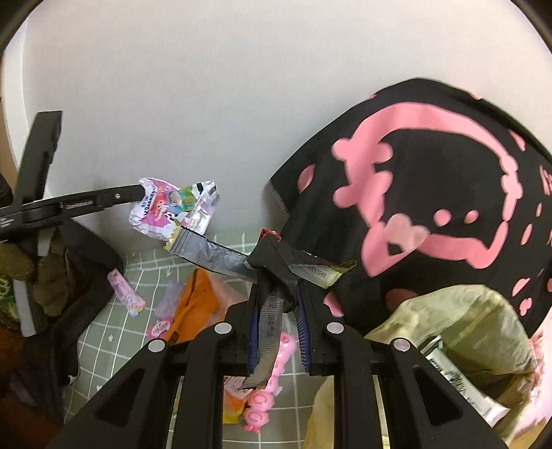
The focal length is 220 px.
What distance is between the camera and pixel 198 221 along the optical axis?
19.7 cm

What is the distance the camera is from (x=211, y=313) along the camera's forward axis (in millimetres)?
240

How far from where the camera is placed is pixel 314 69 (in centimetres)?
21.2

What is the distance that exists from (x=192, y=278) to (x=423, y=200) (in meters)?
0.28

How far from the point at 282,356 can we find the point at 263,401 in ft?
0.21

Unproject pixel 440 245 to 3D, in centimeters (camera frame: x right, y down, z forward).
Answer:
(20.3, 2.4, 21.3)

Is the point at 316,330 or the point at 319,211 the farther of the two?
the point at 319,211

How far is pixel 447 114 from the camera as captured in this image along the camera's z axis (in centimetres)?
18.2

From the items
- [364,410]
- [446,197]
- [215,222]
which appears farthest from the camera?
[215,222]

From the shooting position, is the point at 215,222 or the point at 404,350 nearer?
the point at 404,350

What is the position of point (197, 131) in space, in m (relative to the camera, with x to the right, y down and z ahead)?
(-0.103, -0.123, 0.258)

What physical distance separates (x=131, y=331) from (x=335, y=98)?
1.514 ft

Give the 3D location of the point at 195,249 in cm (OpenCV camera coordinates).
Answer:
(-4.3, 1.3, 11.1)

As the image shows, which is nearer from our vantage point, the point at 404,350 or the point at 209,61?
the point at 404,350

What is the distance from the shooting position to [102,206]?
0.482 feet

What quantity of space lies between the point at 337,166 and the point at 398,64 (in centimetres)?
17.6

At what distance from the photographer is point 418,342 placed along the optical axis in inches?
6.83

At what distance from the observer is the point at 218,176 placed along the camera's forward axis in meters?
0.30

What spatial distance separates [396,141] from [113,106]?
14.77 inches

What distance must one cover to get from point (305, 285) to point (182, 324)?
177 mm

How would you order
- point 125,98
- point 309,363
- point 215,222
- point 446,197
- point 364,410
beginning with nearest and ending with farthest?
point 364,410, point 309,363, point 446,197, point 125,98, point 215,222

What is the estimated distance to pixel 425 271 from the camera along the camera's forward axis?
240mm

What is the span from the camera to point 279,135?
0.27 metres
